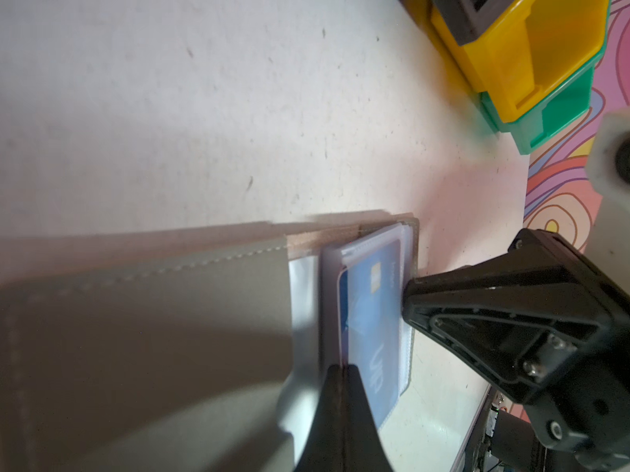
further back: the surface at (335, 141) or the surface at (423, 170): The surface at (423, 170).
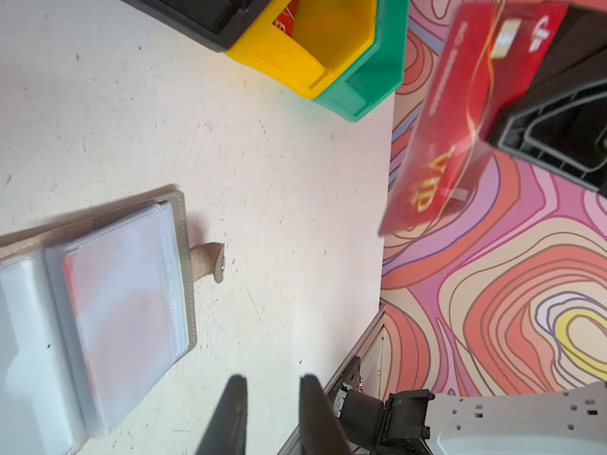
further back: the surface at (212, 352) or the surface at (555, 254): The surface at (555, 254).
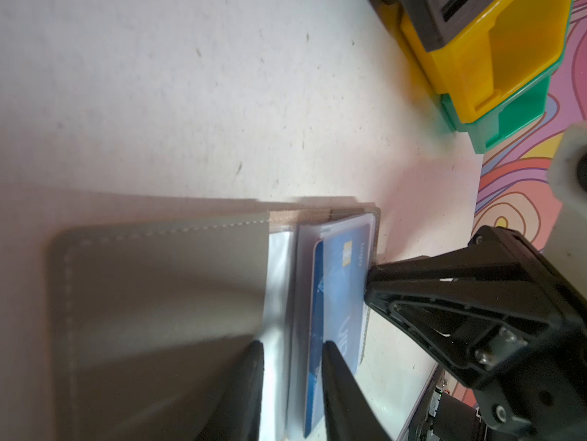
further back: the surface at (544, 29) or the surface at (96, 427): The surface at (544, 29).
